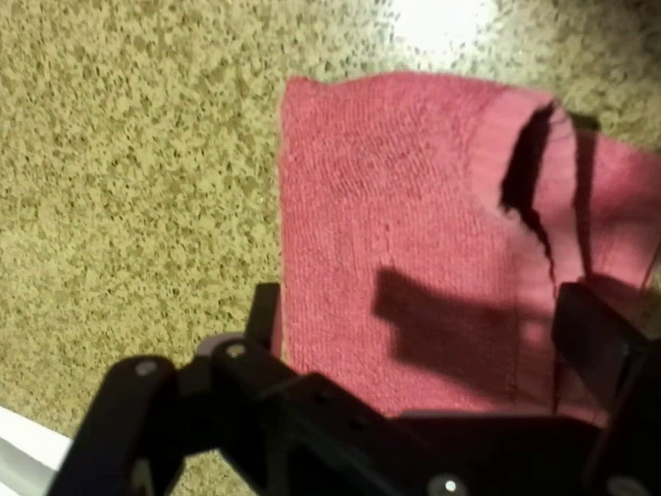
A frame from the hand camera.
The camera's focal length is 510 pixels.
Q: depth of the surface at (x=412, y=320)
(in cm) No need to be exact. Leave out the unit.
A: 21
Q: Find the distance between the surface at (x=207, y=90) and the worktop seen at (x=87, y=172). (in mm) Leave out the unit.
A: 101
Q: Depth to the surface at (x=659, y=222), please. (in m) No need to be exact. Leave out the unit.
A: 0.17
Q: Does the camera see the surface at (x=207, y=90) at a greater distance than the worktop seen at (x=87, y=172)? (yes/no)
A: No.
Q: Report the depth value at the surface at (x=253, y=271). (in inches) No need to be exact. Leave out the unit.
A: 10
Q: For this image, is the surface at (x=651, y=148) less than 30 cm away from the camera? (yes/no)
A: Yes.
